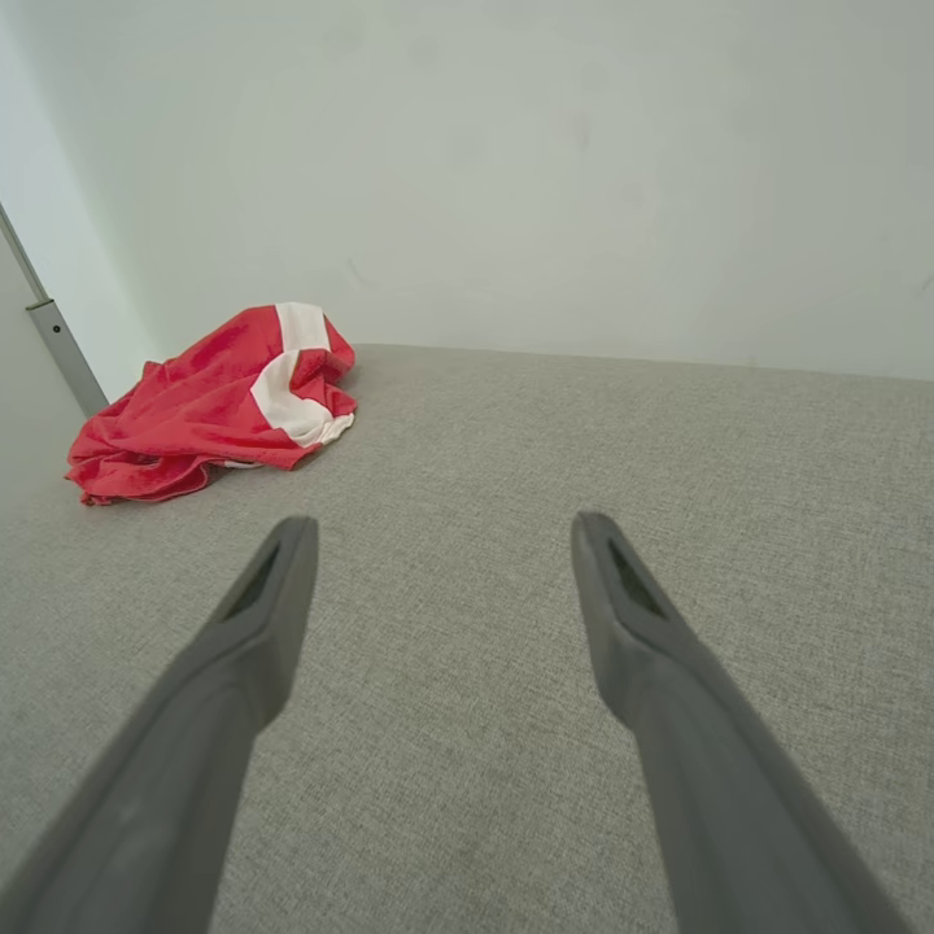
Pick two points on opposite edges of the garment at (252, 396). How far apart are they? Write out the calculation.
True size ≈ 22.4 cm
Edges: (81, 489), (348, 345)
Size in the image = √((348 − 81)² + (489 − 345)²) = 303 px
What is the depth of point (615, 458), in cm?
31.2
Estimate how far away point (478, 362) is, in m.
0.474
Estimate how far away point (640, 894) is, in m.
0.156
